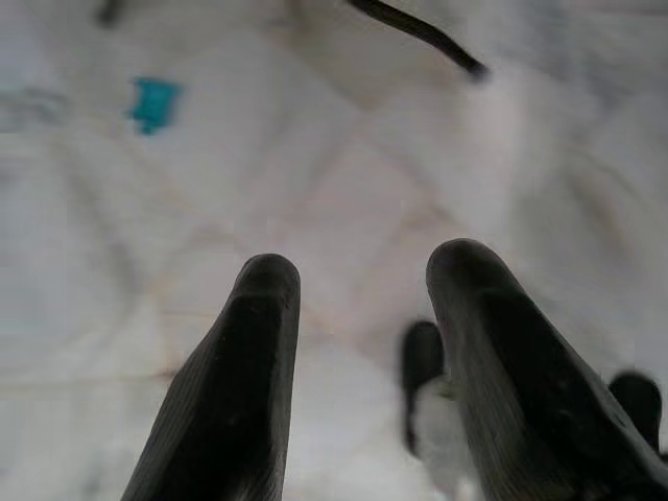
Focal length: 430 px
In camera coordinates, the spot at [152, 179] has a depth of 74.9 centimeters.
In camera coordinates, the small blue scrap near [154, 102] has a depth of 76.3 centimeters.
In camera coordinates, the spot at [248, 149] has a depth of 75.3 centimeters.
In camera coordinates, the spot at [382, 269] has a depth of 66.5 centimeters.
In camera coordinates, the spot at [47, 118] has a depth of 77.2 centimeters.
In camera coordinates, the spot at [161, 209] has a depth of 74.1 centimeters.
